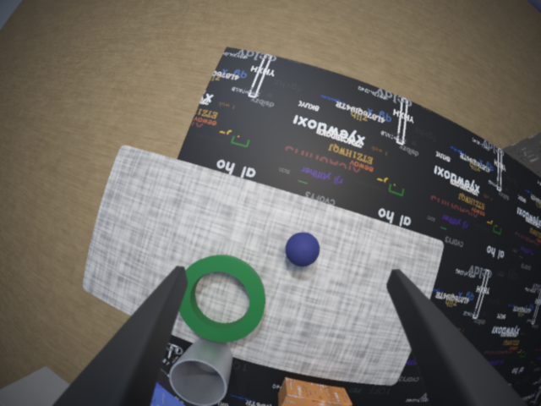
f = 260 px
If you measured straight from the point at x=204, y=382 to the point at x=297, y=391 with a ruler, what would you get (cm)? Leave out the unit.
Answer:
12
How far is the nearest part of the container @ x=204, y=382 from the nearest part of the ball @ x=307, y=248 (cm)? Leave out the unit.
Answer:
15
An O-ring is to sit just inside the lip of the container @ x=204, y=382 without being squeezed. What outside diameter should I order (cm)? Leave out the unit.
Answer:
6
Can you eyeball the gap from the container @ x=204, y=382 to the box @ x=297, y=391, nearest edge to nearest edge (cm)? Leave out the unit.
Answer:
8
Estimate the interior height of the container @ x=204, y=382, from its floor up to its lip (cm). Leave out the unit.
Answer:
8
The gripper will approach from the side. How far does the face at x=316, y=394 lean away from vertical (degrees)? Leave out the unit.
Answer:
0
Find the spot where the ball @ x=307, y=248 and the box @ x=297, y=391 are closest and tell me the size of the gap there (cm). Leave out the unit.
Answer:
17
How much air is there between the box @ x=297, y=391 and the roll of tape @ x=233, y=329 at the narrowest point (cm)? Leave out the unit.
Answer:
9
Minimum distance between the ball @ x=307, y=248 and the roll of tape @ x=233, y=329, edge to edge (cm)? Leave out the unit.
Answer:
4
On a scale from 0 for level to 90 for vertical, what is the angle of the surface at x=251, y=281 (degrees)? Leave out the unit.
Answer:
0
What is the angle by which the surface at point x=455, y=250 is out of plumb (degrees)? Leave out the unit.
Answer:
90
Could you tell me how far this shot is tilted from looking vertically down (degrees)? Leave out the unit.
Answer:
7
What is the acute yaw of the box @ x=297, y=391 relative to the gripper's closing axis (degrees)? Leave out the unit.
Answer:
16
